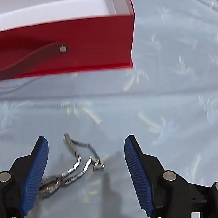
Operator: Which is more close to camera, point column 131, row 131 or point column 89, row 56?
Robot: point column 131, row 131
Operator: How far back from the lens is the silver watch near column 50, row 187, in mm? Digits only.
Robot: 154
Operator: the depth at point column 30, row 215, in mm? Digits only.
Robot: 143
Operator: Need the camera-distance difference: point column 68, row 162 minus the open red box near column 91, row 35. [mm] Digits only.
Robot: -38
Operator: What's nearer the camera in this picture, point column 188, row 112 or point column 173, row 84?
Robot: point column 188, row 112
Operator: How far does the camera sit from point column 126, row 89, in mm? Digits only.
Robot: 246
